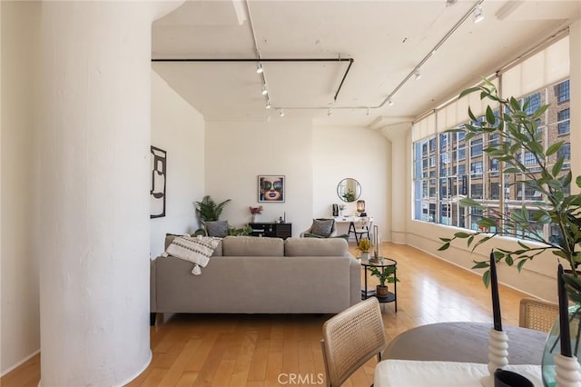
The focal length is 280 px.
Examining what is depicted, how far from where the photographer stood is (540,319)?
4.47ft

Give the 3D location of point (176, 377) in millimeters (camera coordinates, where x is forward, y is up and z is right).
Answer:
(2037, -1337, -829)

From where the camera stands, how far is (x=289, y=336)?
2604 millimetres

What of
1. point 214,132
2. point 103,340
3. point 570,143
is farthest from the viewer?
point 214,132

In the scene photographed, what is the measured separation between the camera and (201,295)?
2760mm

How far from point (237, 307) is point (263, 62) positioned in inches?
124

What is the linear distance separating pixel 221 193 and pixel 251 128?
1.73 m

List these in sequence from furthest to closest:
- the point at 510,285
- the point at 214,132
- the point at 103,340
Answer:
the point at 214,132 > the point at 510,285 > the point at 103,340

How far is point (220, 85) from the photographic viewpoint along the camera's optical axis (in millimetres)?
4719

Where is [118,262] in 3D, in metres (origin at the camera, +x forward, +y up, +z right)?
(1.94, -0.48, -1.19)

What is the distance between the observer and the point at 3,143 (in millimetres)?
2113

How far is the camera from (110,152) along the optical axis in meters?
1.90

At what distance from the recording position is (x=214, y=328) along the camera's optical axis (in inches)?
109

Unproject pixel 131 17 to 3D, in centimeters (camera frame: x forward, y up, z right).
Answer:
(201, 126, -114)

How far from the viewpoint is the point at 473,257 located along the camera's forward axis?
4672 mm

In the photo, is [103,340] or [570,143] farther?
[570,143]

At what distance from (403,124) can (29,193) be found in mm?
7072

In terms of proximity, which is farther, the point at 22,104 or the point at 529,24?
the point at 529,24

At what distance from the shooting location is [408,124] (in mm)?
6957

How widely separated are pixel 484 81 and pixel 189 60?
3.86 metres

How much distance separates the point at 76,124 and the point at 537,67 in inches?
199

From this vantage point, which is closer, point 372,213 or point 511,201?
point 511,201

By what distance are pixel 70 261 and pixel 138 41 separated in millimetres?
1621
